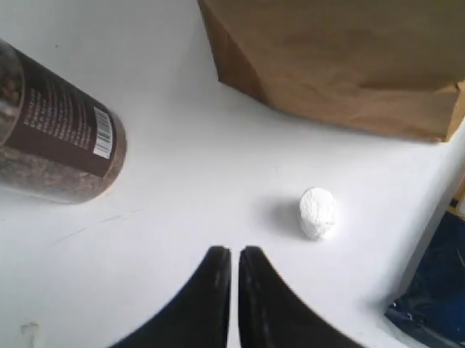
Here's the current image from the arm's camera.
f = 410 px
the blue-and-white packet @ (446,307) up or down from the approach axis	down
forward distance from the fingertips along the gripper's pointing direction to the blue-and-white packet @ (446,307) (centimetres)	6
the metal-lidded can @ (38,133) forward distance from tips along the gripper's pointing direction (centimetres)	10
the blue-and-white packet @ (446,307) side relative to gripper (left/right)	right
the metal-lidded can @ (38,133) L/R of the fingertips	left
